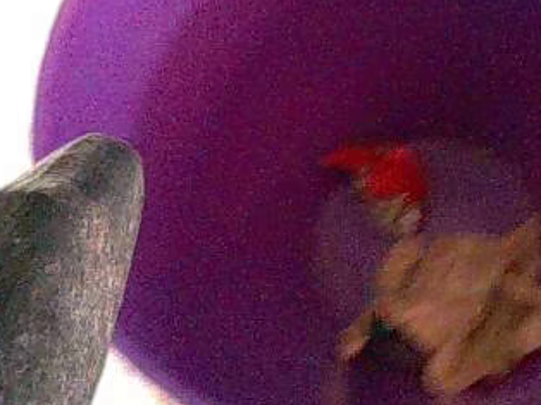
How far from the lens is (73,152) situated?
0.303 feet

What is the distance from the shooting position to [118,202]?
93 mm

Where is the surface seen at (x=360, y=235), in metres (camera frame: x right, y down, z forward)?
(0.068, 0.024, 0.523)

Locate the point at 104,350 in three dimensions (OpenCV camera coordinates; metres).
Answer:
(-0.021, 0.019, 0.093)

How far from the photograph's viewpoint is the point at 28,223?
7.2 centimetres

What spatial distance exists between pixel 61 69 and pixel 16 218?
0.737 ft

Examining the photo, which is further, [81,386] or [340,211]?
[340,211]

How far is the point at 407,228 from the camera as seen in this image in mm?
508

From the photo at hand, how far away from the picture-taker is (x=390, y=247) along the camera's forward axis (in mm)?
510

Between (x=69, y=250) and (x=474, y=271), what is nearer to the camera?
(x=69, y=250)

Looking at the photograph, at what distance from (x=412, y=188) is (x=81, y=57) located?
0.289 m

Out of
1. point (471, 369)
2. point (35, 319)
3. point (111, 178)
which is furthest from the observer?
point (471, 369)

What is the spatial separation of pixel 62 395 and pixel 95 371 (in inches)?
0.51

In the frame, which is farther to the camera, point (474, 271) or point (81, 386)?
point (474, 271)

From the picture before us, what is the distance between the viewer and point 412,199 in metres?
0.509

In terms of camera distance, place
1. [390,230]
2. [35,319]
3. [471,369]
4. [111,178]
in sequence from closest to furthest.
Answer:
1. [35,319]
2. [111,178]
3. [471,369]
4. [390,230]

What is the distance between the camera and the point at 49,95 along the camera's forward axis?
0.277 meters

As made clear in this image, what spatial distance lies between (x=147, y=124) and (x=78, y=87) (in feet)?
0.179

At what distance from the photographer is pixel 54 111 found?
0.279 m

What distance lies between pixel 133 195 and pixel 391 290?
400 millimetres

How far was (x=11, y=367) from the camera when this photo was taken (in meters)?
0.064

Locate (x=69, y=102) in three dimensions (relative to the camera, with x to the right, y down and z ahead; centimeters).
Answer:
(-8.3, -4.1, 28.9)
